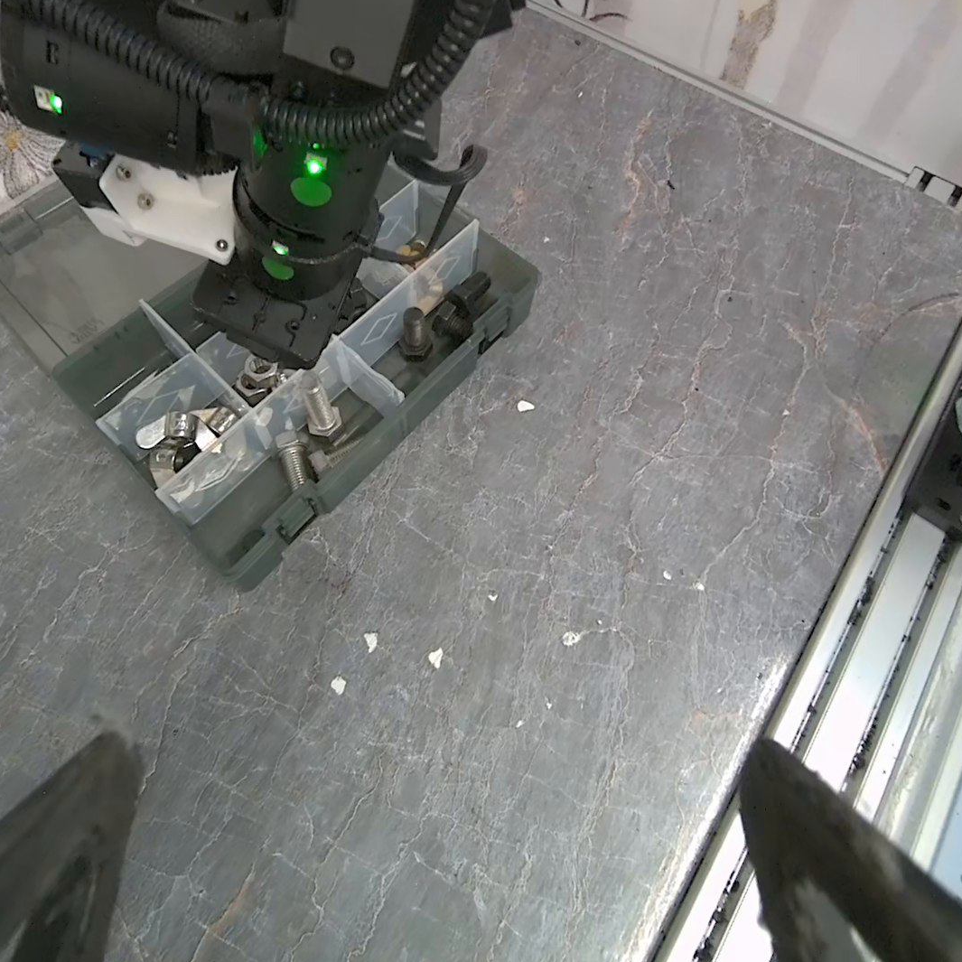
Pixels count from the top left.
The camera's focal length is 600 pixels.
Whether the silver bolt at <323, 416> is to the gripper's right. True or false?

false

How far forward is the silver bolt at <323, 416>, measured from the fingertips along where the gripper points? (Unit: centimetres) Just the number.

31.4

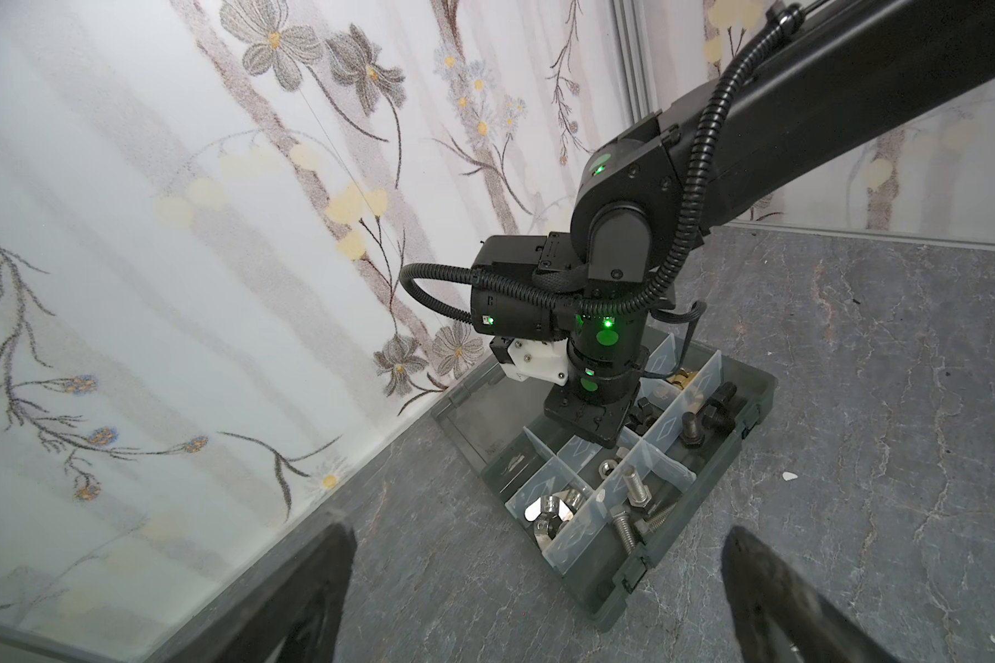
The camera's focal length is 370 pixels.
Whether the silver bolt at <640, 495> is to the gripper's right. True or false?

true

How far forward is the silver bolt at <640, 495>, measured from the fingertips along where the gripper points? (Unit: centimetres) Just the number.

20.6

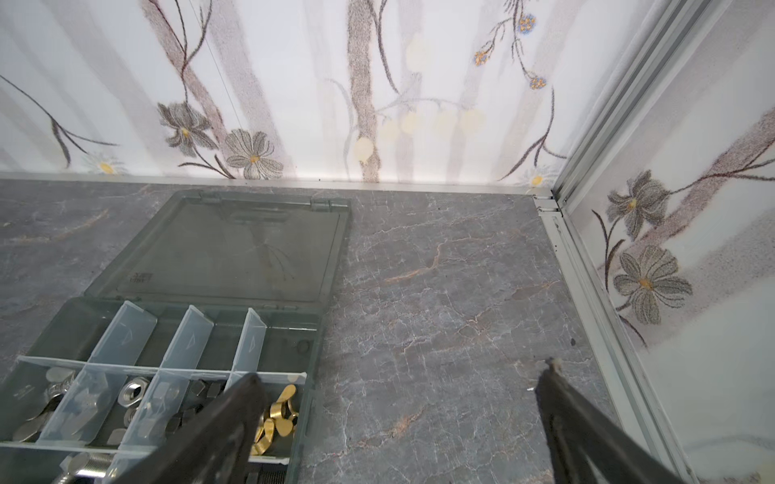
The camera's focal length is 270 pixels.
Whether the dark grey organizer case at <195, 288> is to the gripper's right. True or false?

false

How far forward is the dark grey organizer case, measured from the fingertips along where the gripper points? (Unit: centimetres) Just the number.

24.7

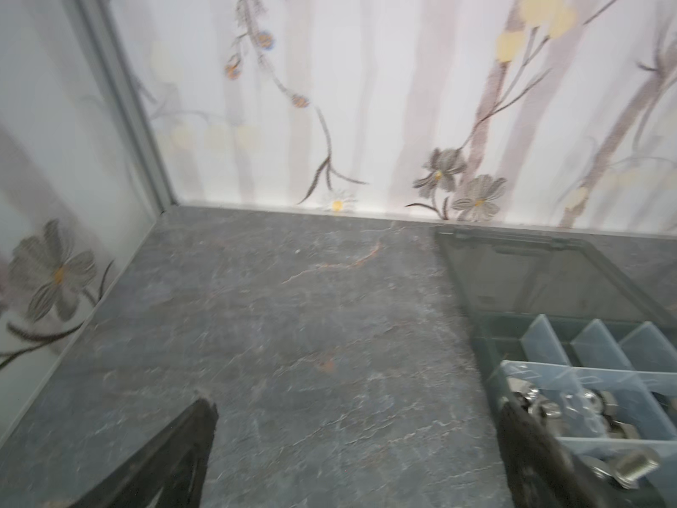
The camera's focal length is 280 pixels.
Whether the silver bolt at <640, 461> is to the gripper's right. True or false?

true

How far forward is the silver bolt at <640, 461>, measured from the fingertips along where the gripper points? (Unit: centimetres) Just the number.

8.8

